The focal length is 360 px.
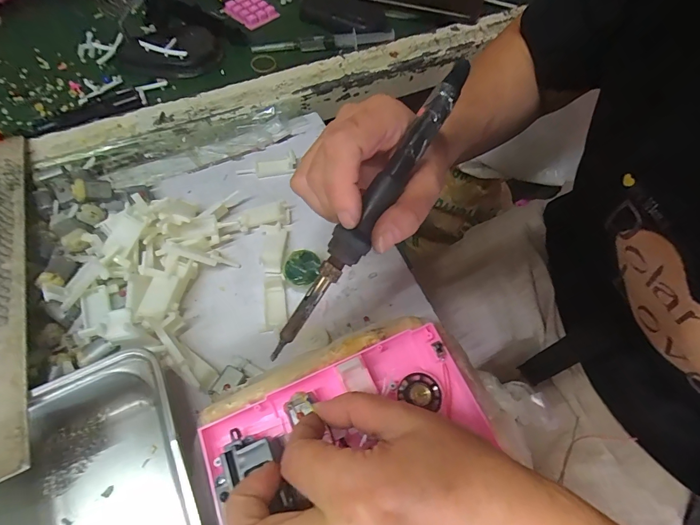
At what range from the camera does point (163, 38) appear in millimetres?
432

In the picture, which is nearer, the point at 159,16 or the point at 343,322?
the point at 343,322

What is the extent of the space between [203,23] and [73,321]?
0.372 metres

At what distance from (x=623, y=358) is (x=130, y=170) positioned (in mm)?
482

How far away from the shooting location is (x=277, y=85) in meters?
0.399

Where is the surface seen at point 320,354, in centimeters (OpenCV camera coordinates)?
(-2.0, 6.1, 24.4)

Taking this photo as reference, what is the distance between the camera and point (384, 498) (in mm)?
143

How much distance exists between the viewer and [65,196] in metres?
0.324

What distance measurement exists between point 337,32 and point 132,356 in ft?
1.401

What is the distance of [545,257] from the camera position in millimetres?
393

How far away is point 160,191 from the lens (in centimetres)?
35.0

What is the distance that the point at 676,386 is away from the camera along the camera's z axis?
0.292 m

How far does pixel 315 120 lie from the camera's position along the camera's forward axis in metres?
0.394

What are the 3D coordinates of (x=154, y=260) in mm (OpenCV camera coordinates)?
(-160, -2, 298)

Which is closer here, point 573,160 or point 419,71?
point 419,71

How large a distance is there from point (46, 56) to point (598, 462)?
0.707 metres

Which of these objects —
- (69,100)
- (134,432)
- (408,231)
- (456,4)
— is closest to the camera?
(408,231)

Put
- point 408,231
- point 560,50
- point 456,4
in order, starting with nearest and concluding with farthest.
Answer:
point 408,231, point 560,50, point 456,4

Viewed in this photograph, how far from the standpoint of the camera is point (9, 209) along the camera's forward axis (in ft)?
0.953

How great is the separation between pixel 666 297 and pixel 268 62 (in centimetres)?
44.5

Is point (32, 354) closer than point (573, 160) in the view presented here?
Yes

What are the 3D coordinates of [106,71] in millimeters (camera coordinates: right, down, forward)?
(-276, -217, 413)

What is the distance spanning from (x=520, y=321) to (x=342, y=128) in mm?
292
